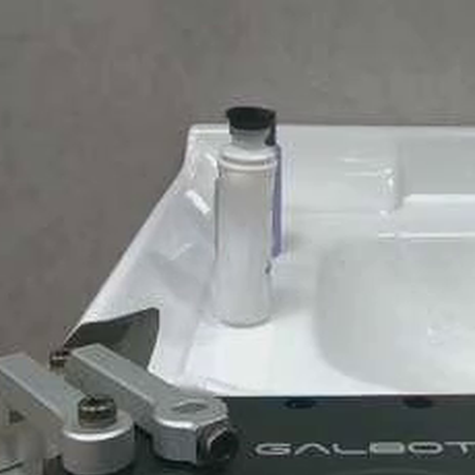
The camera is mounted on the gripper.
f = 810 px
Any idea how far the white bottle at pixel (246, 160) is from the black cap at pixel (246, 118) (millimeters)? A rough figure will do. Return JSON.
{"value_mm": 27}
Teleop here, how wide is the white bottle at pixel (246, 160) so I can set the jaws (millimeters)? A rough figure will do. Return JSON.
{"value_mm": 37}
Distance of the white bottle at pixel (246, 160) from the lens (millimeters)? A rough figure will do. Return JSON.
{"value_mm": 517}
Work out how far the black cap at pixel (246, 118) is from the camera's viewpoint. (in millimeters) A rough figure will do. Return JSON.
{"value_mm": 522}
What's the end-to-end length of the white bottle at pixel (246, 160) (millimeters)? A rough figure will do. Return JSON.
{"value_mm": 133}
